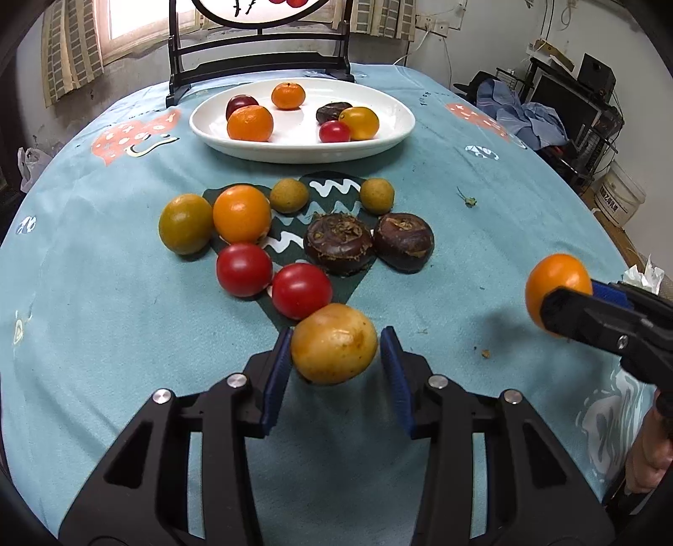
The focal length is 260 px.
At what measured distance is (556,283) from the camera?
2.90 inches

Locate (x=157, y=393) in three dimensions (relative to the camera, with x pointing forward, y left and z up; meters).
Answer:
(0.062, 0.059, -0.042)

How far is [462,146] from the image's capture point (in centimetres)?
27.2

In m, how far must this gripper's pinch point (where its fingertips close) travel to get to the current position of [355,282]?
0.036

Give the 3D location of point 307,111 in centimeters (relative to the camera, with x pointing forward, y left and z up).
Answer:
(29.0, 3.7, 20.0)

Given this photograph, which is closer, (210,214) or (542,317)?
(542,317)

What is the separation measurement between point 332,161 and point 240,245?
0.115 m

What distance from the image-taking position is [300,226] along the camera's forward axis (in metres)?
0.179

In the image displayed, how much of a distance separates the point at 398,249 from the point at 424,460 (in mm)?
118

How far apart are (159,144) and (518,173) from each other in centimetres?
45.9

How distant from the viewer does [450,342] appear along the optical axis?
13.4cm

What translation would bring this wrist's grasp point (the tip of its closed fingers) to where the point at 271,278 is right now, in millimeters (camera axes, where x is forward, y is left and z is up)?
(8, 36, 28)

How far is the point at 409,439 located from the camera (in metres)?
0.099

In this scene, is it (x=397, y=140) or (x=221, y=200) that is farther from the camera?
(x=397, y=140)

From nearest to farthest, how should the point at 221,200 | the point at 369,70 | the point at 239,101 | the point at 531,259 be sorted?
the point at 221,200, the point at 531,259, the point at 239,101, the point at 369,70

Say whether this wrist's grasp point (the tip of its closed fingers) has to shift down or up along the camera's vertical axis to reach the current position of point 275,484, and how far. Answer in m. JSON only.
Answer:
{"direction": "down", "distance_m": 0.062}

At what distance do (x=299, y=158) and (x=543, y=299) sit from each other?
18.5cm

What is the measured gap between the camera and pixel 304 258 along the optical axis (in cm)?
16.2

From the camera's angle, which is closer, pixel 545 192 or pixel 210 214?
pixel 210 214

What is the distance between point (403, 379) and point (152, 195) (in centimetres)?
23.5

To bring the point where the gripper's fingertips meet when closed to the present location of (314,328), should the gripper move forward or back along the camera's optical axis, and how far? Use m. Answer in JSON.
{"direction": "back", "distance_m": 0.030}

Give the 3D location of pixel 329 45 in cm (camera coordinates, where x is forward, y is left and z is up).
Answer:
(80.2, 3.2, 94.3)

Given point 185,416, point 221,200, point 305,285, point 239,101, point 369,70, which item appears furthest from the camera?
point 369,70

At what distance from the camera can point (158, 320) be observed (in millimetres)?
122

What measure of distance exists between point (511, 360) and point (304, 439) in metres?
0.128

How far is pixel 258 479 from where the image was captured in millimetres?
82

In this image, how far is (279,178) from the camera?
0.662ft
